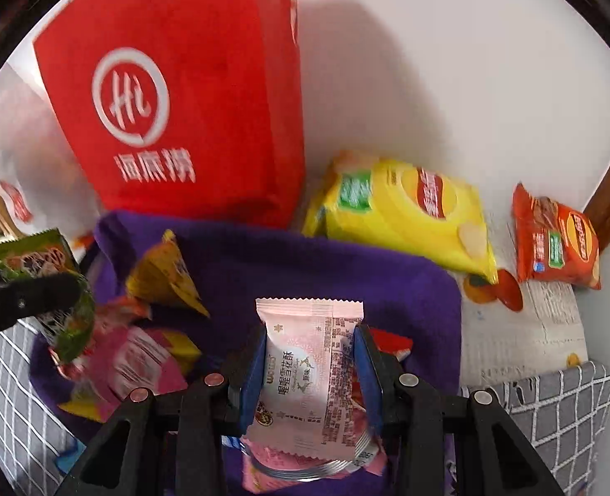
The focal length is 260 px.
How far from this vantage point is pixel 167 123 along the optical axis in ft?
0.479

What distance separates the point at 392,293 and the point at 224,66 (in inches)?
7.47

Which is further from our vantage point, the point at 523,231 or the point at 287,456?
the point at 523,231

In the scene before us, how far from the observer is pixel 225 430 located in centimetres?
6.1

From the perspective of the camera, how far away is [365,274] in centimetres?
19.1

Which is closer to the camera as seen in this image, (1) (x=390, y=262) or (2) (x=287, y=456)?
(2) (x=287, y=456)

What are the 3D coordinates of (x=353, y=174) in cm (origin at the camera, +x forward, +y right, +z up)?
(22.1, 4.3, 6.6)

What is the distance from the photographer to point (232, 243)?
0.209 m

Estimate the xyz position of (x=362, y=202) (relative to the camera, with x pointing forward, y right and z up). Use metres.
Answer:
(0.205, 0.047, 0.038)

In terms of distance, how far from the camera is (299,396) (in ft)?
0.312

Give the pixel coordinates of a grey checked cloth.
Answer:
(555, 403)

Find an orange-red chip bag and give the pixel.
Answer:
(555, 241)

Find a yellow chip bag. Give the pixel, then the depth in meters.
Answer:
(406, 216), 0.202 meters

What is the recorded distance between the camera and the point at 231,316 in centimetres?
18.8

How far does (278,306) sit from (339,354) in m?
0.037

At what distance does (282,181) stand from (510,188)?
29.6 cm

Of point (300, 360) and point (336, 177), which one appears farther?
point (336, 177)

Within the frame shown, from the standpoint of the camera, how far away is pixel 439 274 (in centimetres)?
17.4

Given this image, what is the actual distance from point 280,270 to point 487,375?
0.195 metres

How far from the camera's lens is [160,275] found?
0.164 metres

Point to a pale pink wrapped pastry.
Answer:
[307, 370]
